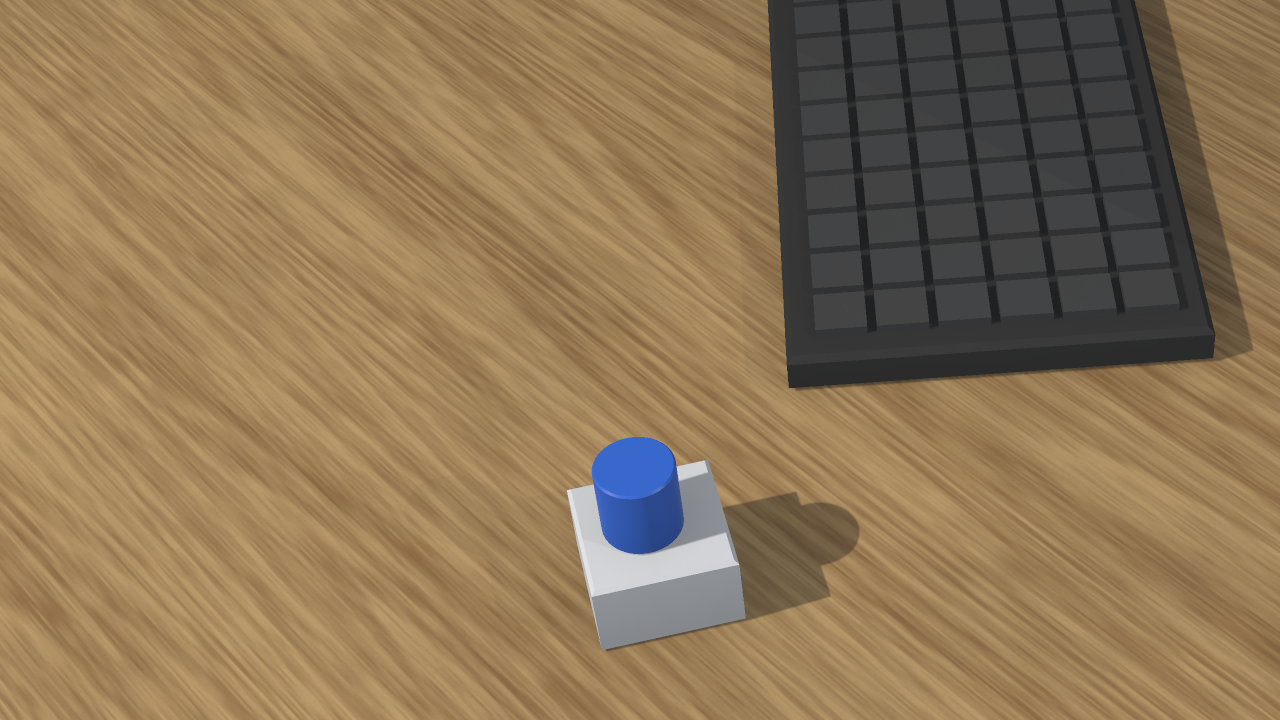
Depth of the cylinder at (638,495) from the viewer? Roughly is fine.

64 centimetres

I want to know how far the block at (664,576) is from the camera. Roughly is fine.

65 centimetres

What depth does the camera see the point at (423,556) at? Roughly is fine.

70 centimetres

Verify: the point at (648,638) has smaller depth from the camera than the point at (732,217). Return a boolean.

true

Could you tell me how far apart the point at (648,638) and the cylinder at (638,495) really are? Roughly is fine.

5 centimetres

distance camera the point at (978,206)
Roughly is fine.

76 centimetres

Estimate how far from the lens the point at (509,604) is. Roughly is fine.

68 centimetres

